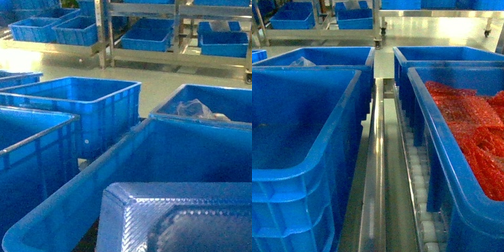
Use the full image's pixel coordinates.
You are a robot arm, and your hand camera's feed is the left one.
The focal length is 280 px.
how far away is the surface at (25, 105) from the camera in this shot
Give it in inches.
It's 31.5 inches away.
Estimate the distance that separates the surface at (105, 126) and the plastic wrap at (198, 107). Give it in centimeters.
It comes to 27.0 centimeters.
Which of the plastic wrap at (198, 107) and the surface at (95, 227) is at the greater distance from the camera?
The plastic wrap at (198, 107) is more distant.
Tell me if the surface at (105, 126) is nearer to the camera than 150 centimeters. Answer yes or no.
yes
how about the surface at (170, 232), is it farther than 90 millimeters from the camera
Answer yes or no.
no
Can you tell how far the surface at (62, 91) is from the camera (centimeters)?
112.9 centimeters from the camera.
